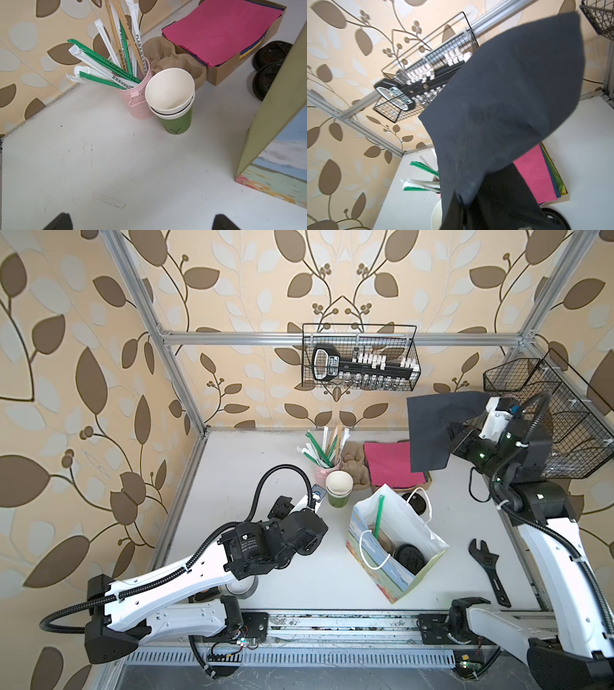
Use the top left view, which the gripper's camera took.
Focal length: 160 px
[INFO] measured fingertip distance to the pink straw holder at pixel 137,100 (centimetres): 29
